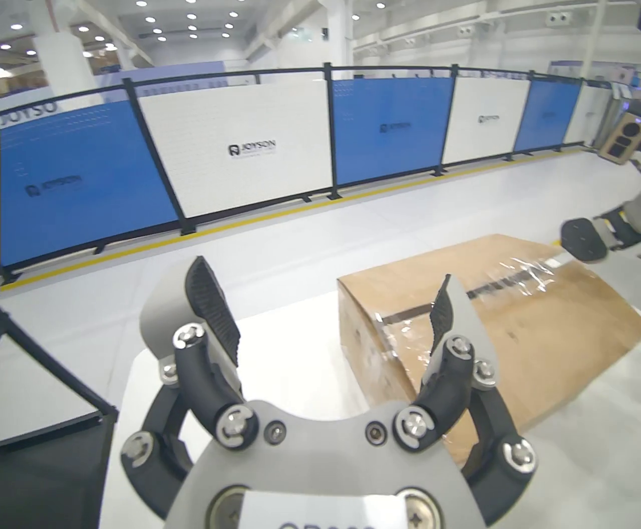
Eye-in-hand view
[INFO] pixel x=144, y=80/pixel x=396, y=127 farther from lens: pixel x=396, y=127
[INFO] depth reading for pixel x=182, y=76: 1.7 metres
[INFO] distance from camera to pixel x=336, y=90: 2.1 metres
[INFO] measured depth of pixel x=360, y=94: 2.2 metres
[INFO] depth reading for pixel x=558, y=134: 3.5 metres
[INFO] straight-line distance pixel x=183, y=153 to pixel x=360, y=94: 1.7 metres
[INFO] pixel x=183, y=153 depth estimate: 1.9 metres
